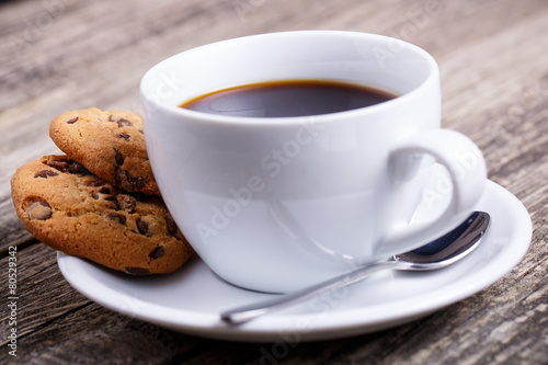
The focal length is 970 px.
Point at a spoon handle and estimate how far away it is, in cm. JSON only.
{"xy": [301, 295], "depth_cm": 27.8}
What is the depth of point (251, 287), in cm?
30.8
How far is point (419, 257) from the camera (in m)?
0.311
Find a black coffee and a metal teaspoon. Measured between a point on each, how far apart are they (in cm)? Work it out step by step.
Black coffee: pixel (287, 98), depth ≈ 33.4 cm
Metal teaspoon: pixel (407, 262), depth ≈ 30.5 cm
Difference across the image ≈ 6.6 cm
Depth difference = 33.4 - 30.5 = 2.9 cm
Straight-line distance = sqrt(difference across the image^2 + depth difference^2) = sqrt(6.6^2 + 2.9^2) = 7.2 cm
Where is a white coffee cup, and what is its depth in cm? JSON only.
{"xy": [305, 162], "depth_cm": 27.7}
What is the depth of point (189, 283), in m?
0.314
